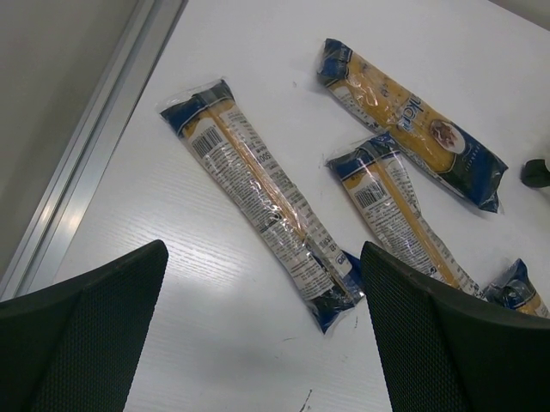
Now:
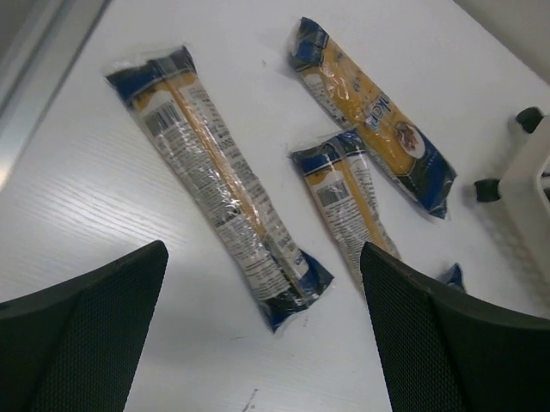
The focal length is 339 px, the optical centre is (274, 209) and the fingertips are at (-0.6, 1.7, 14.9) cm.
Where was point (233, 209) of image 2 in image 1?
[274, 215]
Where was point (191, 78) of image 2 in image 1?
[229, 104]
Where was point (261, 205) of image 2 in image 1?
[300, 210]
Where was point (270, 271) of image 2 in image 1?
[313, 271]
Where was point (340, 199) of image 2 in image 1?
[378, 199]
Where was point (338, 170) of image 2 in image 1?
[372, 172]
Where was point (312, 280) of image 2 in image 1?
[356, 278]
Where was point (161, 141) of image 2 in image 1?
[208, 160]
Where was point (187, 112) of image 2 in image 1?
[228, 133]
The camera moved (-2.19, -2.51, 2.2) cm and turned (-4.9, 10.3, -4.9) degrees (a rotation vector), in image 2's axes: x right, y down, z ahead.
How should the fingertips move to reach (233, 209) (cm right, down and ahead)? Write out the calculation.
Same point in image 1: (274, 215)
Lens distortion: small
With the camera's turn undone = (274, 215) rotated by (4.9, -10.3, 4.9) degrees = (213, 183)
Parallax in y = 183 - 209 = -26 px
Pixels from centre = 183 - 209 = -26 px
Depth = (focal length · move down - pixels from centre · move ahead) / parallax = (339 · (-2.51) - (-26) · 2.2) / (-26) = (-850.89 - (-57.2)) / (-26) = -793.69 / (-26) = 30.5 cm
Right of the camera = (x - centre x) · depth / focal length = (233 - 274) · 30.5 / 339 = -3.7 cm
Down from the camera = (y - centre y) · depth / focal length = (209 - 209) · 30.5 / 339 = 0.0 cm
Offset = (right, down, depth) - fingertips = (-3.7, 0.0, 30.5) - (-0.6, 1.7, 14.9) = (-3.1, -1.7, 15.6) cm
Between the fingers? no
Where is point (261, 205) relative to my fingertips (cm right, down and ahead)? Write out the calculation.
Same point in image 1: (300, 210)
Lens distortion: small
With the camera's turn undone = (300, 210) rotated by (4.9, -10.3, 4.9) degrees = (240, 180)
Parallax in y = 180 - 205 = -25 px
Pixels from centre = 180 - 209 = -29 px
Depth = (focal length · move down - pixels from centre · move ahead) / parallax = (339 · (-2.51) - (-29) · 2.2) / (-25) = (-850.89 - (-63.8)) / (-25) = -787.09 / (-25) = 31.5 cm
Right of the camera = (x - centre x) · depth / focal length = (261 - 274) · 31.5 / 339 = -1.2 cm
Down from the camera = (y - centre y) · depth / focal length = (205 - 209) · 31.5 / 339 = -0.4 cm
Offset = (right, down, depth) - fingertips = (-1.2, -0.4, 31.5) - (-0.6, 1.7, 14.9) = (-0.6, -2.1, 16.6) cm
Between the fingers? no
